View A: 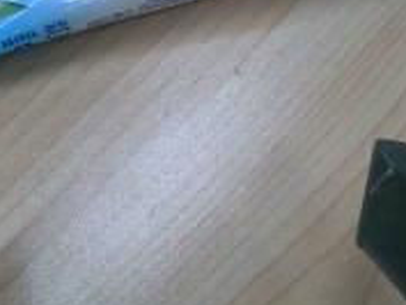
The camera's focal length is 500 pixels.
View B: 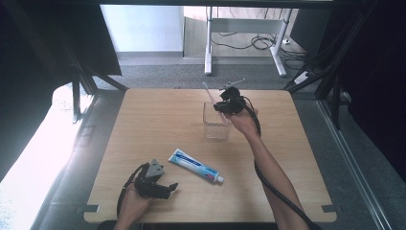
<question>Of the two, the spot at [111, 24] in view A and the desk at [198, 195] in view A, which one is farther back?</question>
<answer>the spot at [111, 24] in view A</answer>
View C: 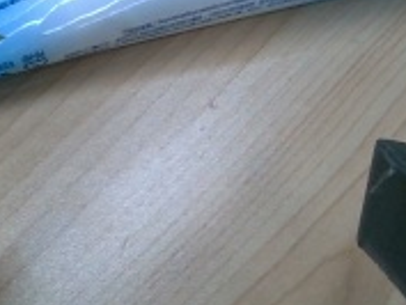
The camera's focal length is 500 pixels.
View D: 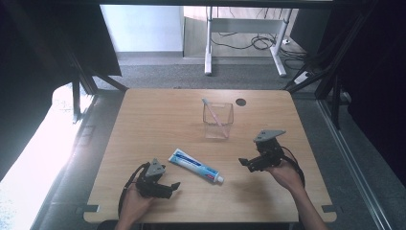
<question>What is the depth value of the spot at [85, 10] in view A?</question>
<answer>13.5 cm</answer>
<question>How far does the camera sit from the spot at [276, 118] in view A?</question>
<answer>14.2 cm</answer>
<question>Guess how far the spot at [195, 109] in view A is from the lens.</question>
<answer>14.0 cm</answer>
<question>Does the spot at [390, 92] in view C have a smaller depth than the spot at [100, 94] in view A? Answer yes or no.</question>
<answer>no</answer>
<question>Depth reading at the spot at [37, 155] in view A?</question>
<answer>12.7 cm</answer>
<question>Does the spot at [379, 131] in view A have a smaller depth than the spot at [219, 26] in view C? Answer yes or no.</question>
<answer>yes</answer>
